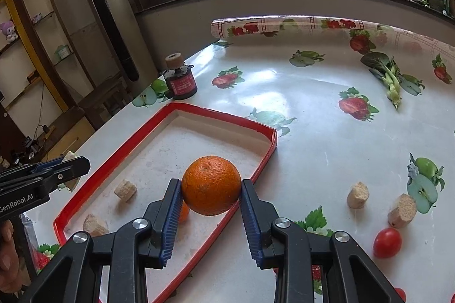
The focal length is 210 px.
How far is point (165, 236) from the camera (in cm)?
7.5
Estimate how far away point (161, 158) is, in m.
0.306
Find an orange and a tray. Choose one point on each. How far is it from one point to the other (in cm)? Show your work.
Orange: at (212, 181), depth ≈ 10.8 cm
Tray: at (182, 133), depth ≈ 33.6 cm
Difference across the image ≈ 5.2 cm
Depth difference = 33.6 − 10.8 = 22.8 cm
Distance = √(difference across the image² + depth difference²) = √(5.2² + 22.8²) = 23.4 cm
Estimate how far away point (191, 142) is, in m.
0.315
